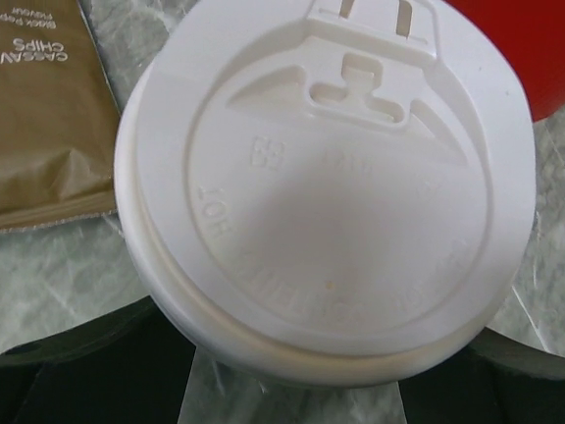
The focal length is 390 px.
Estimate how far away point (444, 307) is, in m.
0.071
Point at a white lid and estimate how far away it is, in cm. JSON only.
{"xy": [333, 167], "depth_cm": 7.4}
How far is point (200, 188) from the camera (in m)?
0.067
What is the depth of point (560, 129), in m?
0.242
